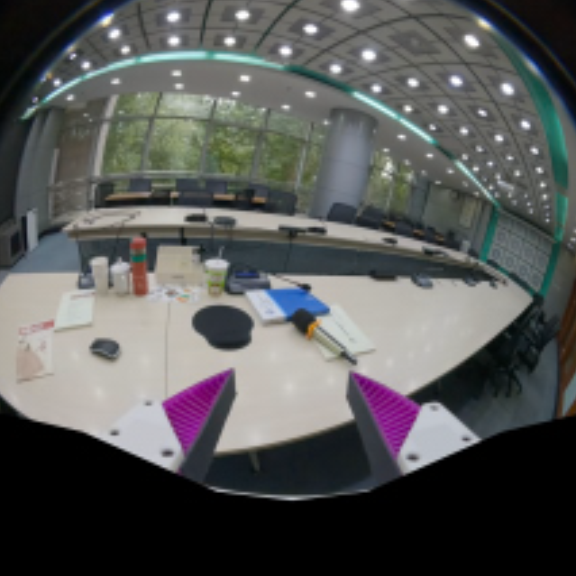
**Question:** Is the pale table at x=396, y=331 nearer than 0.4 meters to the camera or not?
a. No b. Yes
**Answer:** a. No

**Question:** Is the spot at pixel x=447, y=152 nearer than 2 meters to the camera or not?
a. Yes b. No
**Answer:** b. No

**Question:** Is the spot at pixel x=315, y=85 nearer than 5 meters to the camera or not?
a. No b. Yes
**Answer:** b. Yes

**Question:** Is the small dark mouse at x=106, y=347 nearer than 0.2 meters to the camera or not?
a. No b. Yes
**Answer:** a. No

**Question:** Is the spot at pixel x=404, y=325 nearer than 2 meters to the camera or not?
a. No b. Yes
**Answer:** b. Yes

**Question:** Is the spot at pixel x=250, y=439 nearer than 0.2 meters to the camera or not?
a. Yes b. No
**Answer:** b. No

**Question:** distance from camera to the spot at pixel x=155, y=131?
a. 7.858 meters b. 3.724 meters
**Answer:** b. 3.724 meters

